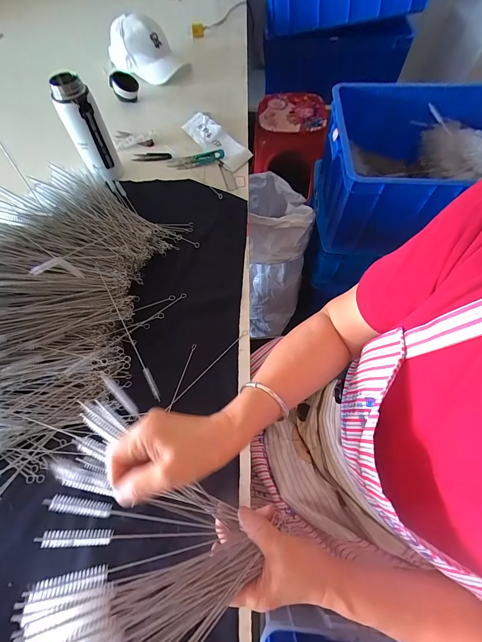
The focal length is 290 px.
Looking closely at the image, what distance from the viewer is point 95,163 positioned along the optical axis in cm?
66.3

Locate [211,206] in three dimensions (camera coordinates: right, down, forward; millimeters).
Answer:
(-66, -262, 668)

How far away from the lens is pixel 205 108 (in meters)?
0.898

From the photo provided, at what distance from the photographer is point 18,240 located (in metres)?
0.454

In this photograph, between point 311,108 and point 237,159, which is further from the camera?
point 311,108

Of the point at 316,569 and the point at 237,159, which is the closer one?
the point at 316,569

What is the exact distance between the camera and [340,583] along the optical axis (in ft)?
0.932

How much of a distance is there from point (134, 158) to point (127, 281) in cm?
47.2

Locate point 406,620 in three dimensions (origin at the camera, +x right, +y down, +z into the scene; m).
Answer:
(0.153, 0.276, 0.270)

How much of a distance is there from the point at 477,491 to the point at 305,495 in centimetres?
26.4

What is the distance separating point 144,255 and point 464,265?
0.491 meters

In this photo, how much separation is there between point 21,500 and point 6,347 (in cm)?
20.8

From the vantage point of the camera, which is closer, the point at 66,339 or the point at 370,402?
the point at 370,402

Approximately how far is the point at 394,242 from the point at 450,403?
69.6 cm

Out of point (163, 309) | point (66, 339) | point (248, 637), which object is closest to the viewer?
point (248, 637)

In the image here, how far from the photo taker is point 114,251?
521 millimetres

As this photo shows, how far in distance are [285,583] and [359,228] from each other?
2.368ft

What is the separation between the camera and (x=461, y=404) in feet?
0.675

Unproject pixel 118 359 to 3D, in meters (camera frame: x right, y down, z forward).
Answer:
(-0.190, 0.060, 0.456)

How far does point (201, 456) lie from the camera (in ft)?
0.810

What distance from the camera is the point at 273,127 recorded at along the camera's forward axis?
1.217m

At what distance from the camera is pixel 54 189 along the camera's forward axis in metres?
0.577

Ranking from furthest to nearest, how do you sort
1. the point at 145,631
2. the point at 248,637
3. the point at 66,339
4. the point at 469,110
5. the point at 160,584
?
the point at 469,110 > the point at 66,339 > the point at 248,637 > the point at 160,584 > the point at 145,631
